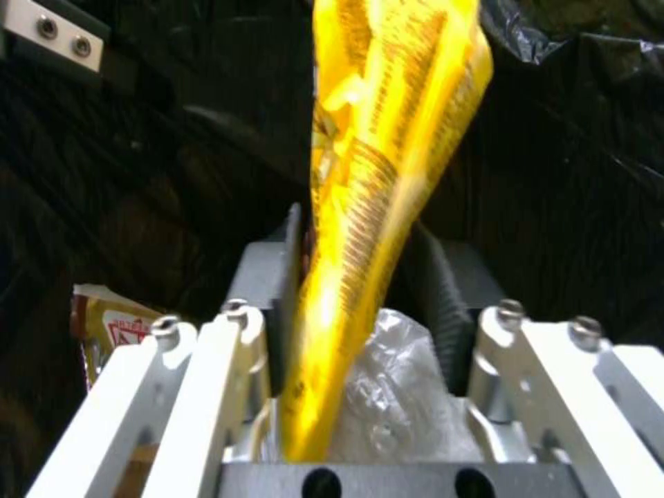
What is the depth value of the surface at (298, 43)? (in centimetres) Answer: 17.9 cm.
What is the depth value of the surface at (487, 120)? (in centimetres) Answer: 20.4 cm.
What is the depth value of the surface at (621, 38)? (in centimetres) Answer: 18.5 cm.
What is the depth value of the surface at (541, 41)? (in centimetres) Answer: 17.8 cm.
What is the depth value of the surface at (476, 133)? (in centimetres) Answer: 20.8 cm.
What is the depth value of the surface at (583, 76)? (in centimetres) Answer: 19.3 cm.
